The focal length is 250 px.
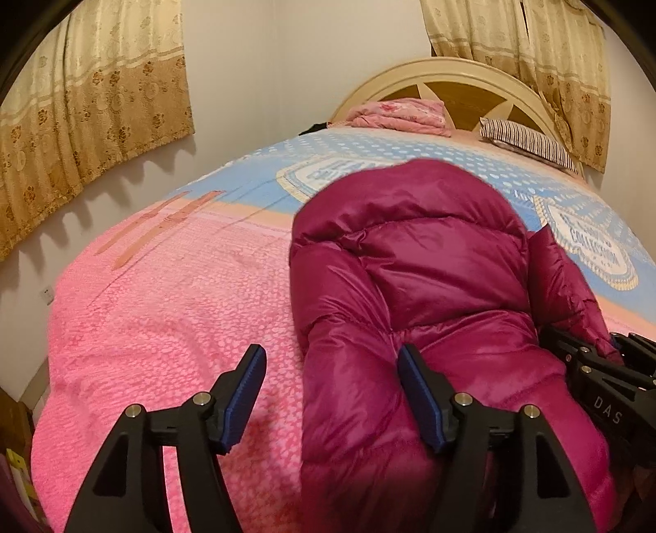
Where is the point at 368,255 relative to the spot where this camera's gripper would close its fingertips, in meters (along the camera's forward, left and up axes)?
(0.014, -0.022, 0.050)

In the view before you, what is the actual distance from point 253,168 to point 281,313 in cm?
53.3

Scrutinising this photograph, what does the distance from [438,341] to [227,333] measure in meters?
0.160

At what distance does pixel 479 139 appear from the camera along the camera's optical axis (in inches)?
42.43

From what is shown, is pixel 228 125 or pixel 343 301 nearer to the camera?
pixel 343 301

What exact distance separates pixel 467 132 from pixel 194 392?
171.4 centimetres

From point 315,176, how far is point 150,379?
48.3cm

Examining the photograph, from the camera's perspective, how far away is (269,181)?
0.505 metres

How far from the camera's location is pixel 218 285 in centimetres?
24.7

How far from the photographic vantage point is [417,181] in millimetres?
152

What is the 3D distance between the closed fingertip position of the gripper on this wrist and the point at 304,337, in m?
0.015

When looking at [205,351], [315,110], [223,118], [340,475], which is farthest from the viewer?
[315,110]

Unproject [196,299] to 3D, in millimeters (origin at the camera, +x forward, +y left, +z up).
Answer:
(229, 135, -18)

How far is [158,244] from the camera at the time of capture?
329 mm

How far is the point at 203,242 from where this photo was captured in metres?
0.319

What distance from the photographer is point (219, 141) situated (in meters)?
1.404

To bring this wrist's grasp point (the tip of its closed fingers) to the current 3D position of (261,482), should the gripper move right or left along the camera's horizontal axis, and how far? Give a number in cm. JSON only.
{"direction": "left", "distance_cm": 3.9}

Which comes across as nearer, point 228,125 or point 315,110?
point 228,125

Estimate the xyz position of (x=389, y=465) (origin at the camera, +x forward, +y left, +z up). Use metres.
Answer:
(0.065, -0.019, -0.060)

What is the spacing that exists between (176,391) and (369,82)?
1970 millimetres

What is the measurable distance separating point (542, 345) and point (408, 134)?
1.179m

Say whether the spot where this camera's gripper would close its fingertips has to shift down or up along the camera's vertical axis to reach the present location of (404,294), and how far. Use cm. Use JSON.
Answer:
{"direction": "up", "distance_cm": 2.8}

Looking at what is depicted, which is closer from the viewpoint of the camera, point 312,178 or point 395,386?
point 395,386

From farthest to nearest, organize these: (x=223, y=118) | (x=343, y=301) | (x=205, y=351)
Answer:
(x=223, y=118), (x=205, y=351), (x=343, y=301)

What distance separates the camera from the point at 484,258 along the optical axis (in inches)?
5.25

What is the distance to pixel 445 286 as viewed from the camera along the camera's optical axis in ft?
0.422

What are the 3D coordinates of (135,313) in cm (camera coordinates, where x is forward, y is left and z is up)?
(21.5, 21.4, -3.4)
